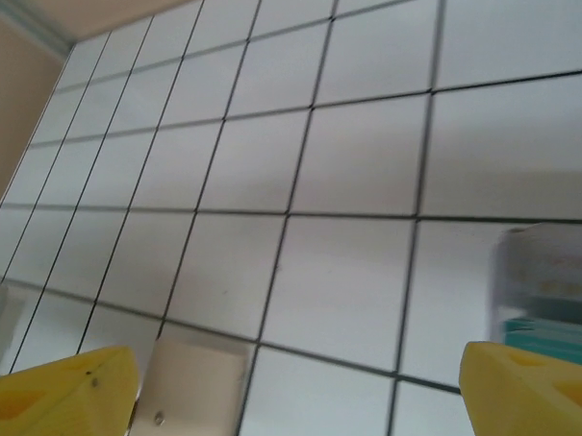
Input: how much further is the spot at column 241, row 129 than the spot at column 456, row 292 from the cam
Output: 5.6 inches
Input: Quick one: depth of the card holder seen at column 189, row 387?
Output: 10.8 inches
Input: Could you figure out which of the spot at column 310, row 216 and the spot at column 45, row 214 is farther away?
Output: the spot at column 45, row 214
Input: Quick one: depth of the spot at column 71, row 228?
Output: 17.5 inches
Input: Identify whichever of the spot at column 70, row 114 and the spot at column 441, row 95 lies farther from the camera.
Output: the spot at column 70, row 114
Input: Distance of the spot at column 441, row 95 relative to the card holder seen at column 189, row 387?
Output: 11.1 inches
